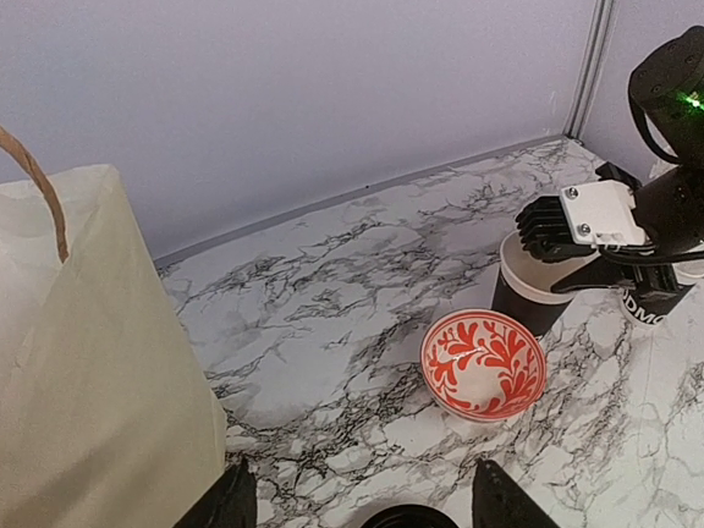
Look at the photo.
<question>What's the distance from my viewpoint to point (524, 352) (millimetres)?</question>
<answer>Depth: 358 millimetres.</answer>
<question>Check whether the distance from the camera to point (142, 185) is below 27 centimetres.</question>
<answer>No.</answer>
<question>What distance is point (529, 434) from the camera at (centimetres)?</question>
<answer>Looks like 34.3 centimetres.</answer>
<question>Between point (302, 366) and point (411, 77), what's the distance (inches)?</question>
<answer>Around 17.0 inches, point to point.</answer>
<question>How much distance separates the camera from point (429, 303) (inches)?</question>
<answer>18.2 inches.</answer>
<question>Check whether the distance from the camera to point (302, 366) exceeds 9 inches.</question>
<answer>Yes.</answer>
